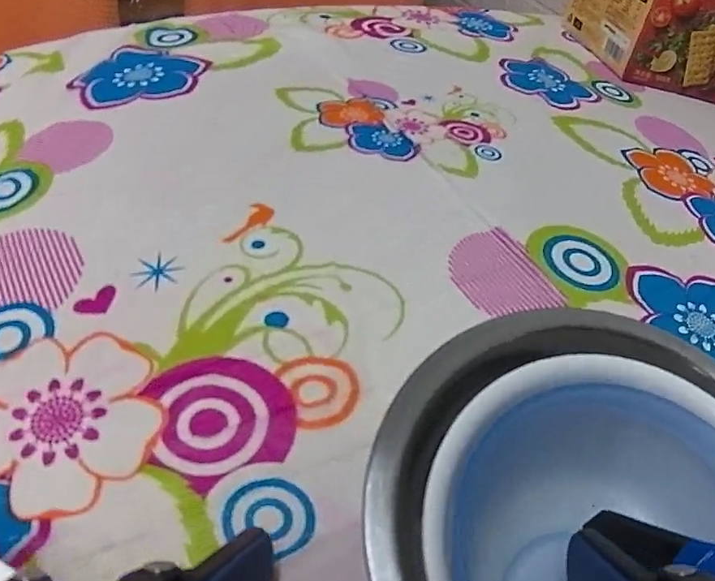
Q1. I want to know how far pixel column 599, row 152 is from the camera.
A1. about 36 centimetres

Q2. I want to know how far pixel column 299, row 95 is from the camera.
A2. about 35 centimetres

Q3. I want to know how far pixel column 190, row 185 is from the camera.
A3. about 27 centimetres

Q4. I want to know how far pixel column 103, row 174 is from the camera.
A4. about 27 centimetres

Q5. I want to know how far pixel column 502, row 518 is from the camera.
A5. about 14 centimetres

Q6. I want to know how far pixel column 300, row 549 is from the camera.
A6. about 16 centimetres

